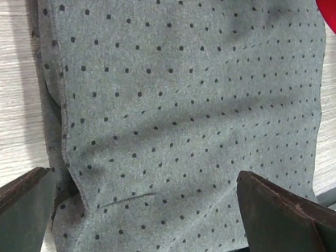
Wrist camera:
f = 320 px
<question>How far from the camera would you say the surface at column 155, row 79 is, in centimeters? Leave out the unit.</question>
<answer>28.1</answer>
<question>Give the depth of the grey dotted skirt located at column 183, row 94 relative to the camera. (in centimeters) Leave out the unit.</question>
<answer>31.7</answer>
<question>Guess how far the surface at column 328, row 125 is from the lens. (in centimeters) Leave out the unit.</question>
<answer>49.6</answer>
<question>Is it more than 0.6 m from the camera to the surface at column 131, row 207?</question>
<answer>no</answer>
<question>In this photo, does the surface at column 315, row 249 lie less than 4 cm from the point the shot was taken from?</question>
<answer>no</answer>
